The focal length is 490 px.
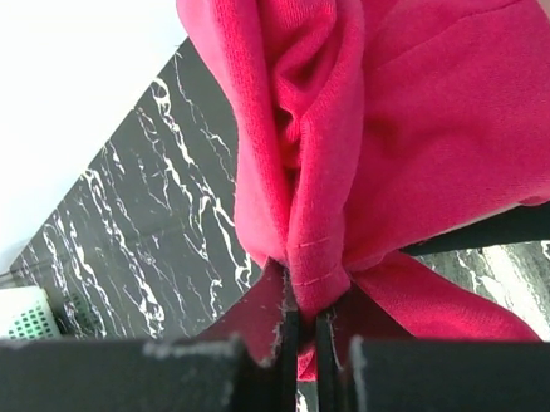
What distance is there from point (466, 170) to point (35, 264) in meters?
0.90

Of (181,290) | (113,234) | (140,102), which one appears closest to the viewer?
(140,102)

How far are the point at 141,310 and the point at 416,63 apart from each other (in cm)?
57.4

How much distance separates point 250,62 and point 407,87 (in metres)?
0.06

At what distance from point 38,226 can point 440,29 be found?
0.82m

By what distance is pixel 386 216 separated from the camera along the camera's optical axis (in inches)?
5.45

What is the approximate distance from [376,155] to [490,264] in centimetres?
18.5

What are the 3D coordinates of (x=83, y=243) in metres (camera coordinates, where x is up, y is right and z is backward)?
(-0.052, -0.269, -0.720)

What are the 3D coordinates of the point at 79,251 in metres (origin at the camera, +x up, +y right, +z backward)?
(-0.066, -0.282, -0.740)

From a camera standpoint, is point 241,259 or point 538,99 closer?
point 538,99

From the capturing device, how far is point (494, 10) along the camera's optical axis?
145 mm

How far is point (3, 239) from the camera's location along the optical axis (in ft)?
2.62

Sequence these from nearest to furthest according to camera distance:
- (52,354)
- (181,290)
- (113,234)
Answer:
(52,354), (181,290), (113,234)

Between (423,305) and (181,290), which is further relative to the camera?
(181,290)

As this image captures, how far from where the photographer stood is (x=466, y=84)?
0.472ft

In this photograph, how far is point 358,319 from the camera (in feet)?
0.29

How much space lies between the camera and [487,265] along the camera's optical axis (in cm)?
28.9

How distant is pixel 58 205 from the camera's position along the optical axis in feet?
2.45

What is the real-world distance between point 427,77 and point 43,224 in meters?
0.80

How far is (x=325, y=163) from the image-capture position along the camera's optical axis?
0.10 metres

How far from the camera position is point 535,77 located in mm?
145

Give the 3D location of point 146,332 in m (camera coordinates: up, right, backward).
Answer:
(-0.163, -0.165, -0.655)

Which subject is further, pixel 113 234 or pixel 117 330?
pixel 117 330
